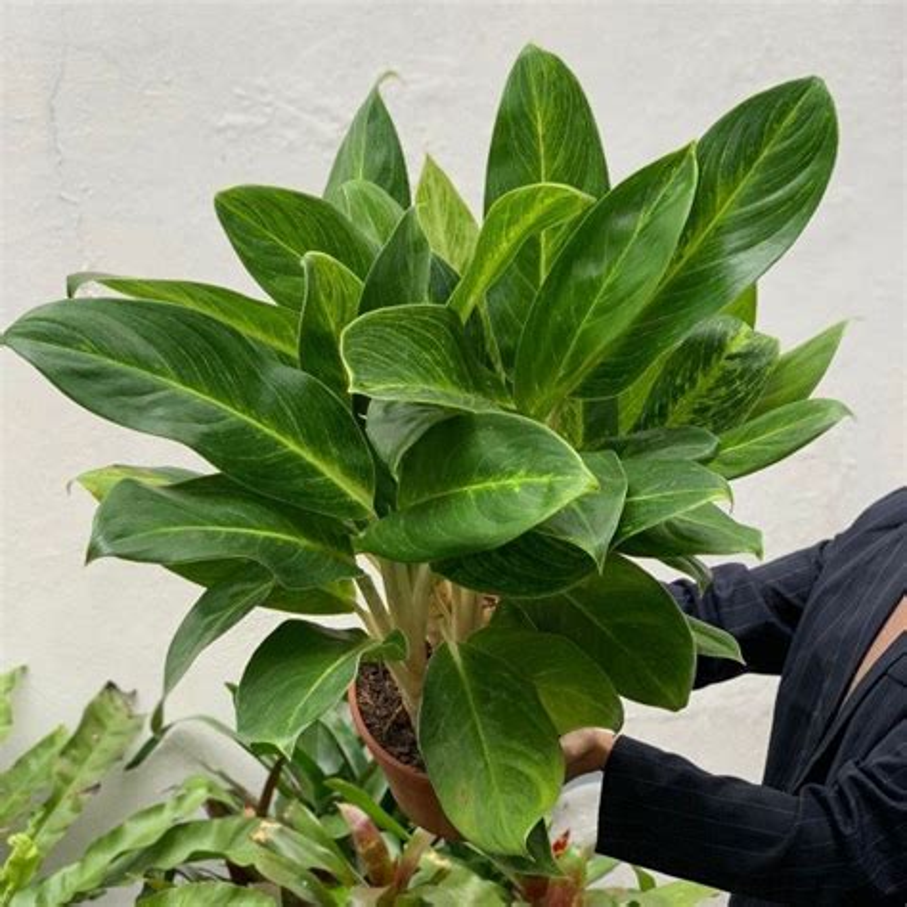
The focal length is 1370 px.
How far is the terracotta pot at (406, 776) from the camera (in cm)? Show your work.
Endpoints: (352, 683), (439, 837)
True size ≈ 12.6 cm
Size in pixels = sqrt((439 - 352)^2 + (837 - 683)^2) = 177 px
Depth = focal length * true size / size in pixels = 1370 * 12.6 / 177 = 97.5 cm
